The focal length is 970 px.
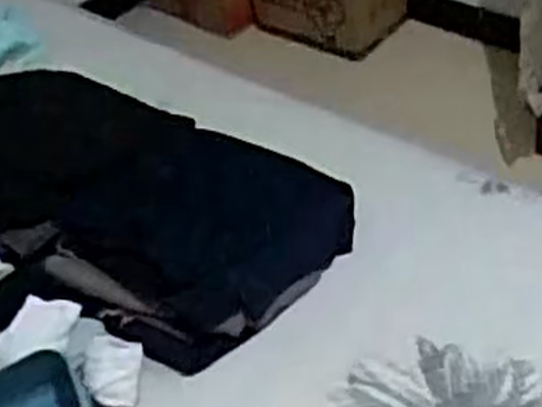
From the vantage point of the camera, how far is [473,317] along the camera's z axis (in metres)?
1.133

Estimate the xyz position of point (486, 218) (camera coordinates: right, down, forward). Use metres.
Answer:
(0.267, 0.018, 1.185)

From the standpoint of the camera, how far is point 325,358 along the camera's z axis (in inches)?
42.81

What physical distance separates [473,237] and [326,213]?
18.2cm

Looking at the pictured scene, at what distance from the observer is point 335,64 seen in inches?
86.41

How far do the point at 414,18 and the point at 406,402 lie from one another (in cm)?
132.5

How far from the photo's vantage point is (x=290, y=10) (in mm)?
2263

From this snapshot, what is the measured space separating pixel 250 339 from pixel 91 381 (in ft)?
0.587

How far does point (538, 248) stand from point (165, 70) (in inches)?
23.66

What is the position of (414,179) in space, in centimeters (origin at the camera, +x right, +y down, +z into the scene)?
(18.2, -3.1, 122.0)

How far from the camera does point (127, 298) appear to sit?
1.145m

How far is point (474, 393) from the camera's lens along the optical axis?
3.337 feet

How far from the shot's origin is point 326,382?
106.6cm

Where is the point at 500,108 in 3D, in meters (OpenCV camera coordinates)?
(0.571, -0.236, 2.361)

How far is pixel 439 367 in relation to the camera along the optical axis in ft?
3.435

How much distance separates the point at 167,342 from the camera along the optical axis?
1113 mm
